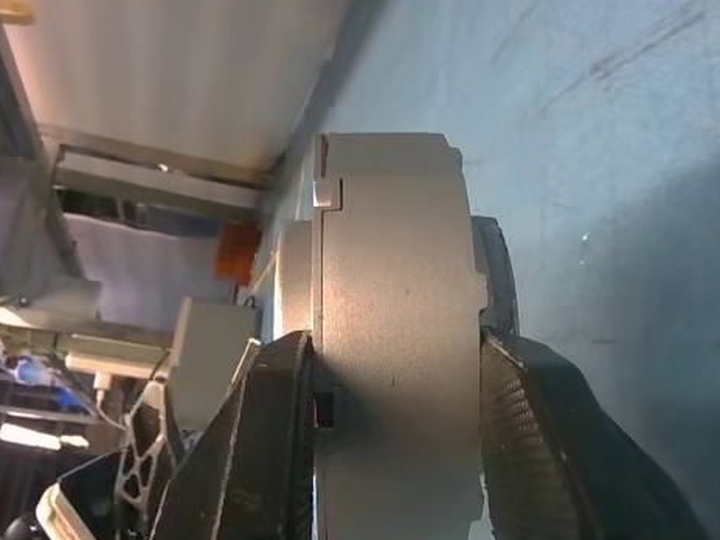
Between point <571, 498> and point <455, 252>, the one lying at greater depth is point <455, 252>.
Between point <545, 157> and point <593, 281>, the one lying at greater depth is point <545, 157>.
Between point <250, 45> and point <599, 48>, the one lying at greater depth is point <250, 45>.
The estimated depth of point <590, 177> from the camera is 21.5 cm.
